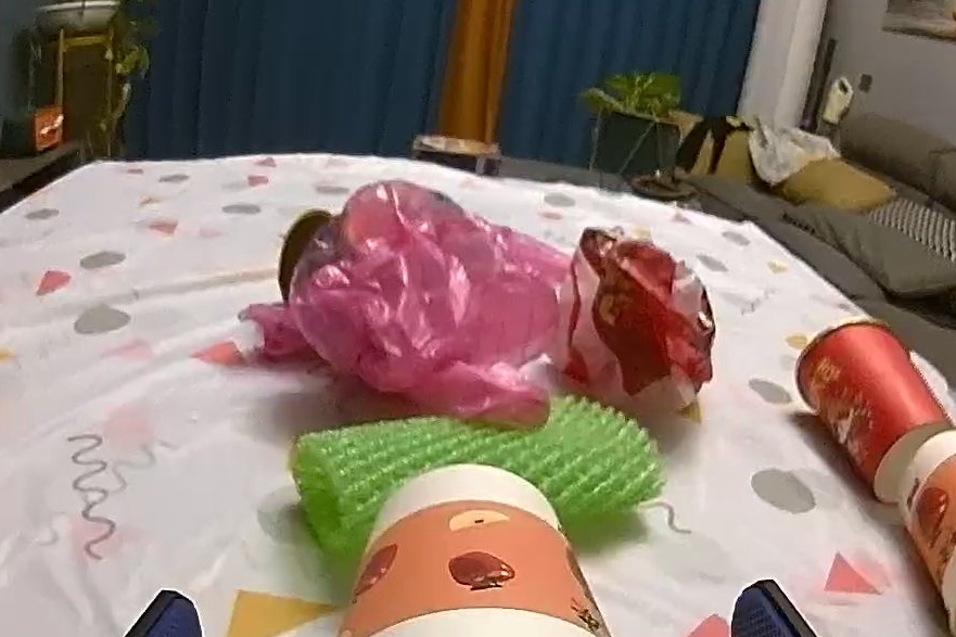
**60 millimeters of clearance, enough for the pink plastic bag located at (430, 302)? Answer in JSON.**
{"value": false}

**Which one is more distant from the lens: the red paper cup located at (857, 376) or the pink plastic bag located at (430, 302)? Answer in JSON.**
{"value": "red paper cup"}

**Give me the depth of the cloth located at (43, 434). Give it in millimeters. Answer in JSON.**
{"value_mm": 231}

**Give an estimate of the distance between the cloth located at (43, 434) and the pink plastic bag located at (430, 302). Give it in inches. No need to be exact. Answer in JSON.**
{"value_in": 7}

